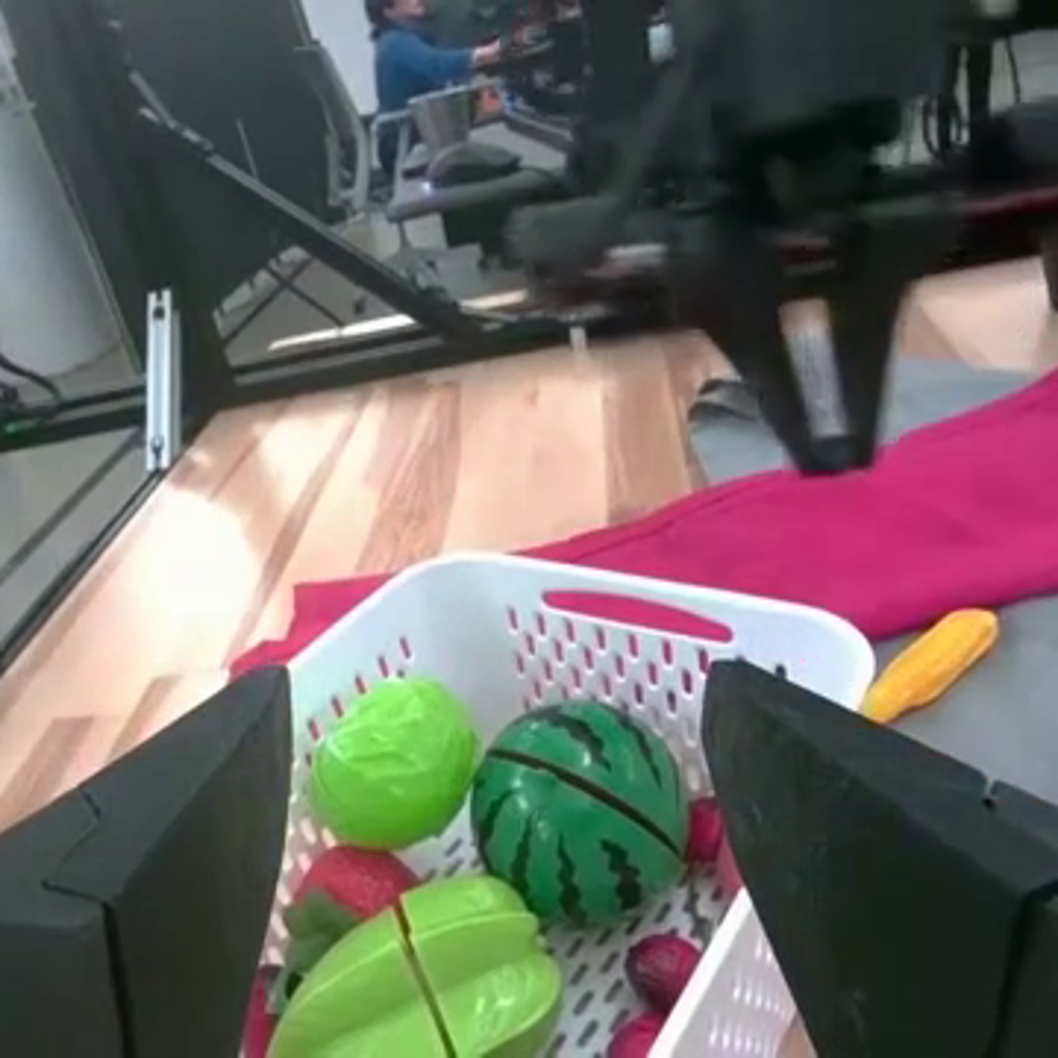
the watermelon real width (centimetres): 5.8
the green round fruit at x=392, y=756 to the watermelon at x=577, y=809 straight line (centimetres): 5.2
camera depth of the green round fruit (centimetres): 26.5
